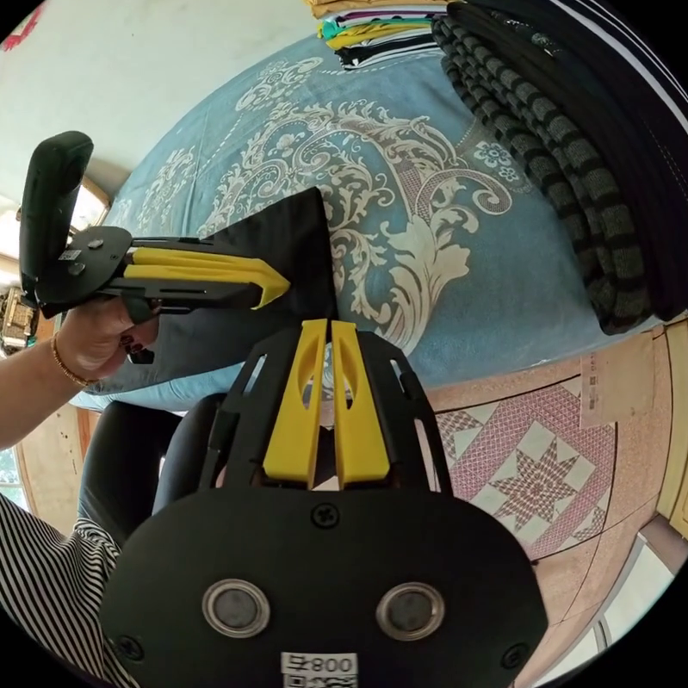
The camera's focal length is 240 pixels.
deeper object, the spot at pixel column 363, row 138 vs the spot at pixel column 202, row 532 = the spot at pixel column 363, row 138
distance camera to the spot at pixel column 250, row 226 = 0.335 metres
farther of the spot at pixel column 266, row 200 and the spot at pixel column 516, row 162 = the spot at pixel column 266, row 200
